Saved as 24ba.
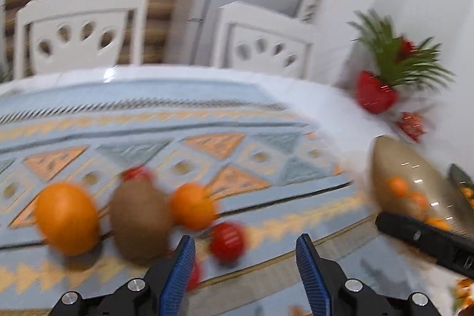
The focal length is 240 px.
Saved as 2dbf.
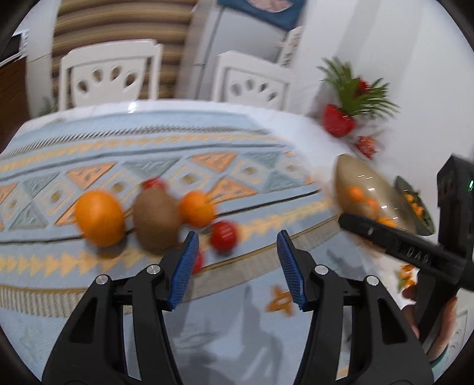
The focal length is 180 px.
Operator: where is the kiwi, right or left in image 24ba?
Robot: left
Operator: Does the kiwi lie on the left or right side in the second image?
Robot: left
